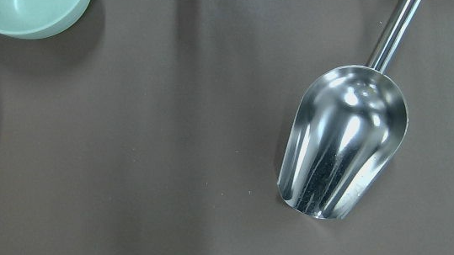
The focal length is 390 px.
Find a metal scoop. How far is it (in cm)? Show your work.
Pixel: (350, 124)
Edges: (328, 71), (405, 130)
Size in the image = sqrt((405 - 328)^2 + (130 - 71)^2) = 97 px
True size ≈ 8.6 cm
Depth = focal length * true size / size in the image = 390 * 8.6 / 97 = 34.6 cm
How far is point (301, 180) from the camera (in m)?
0.367
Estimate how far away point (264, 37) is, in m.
0.411
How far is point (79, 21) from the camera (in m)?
0.423
